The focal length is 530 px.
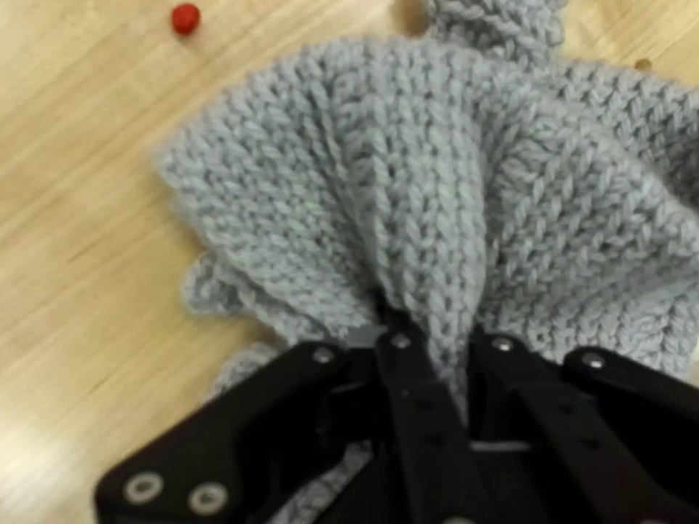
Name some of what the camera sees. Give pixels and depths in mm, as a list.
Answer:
- rumpled light-gray knitted cloth (427, 182): 130 mm

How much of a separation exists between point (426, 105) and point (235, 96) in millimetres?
47

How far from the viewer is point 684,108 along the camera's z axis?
152mm

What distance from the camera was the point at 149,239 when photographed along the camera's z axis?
15.1cm

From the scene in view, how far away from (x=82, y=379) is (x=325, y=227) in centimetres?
8.6

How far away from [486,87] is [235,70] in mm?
68

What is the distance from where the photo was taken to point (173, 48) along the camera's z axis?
0.14 metres

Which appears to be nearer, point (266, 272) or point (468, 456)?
point (468, 456)

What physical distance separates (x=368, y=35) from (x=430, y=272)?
7.5cm

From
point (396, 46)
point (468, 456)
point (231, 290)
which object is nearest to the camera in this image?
point (468, 456)

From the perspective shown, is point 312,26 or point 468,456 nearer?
point 468,456

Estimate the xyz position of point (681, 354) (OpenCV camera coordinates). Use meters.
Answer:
(0.097, 0.027, 0.161)

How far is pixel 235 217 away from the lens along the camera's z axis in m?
0.14

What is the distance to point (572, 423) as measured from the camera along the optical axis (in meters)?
0.09

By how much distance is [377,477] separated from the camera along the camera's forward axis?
0.287 ft

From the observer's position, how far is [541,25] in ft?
0.49

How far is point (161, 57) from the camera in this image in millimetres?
143

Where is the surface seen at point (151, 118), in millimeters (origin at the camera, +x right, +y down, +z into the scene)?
(-55, -40, 145)
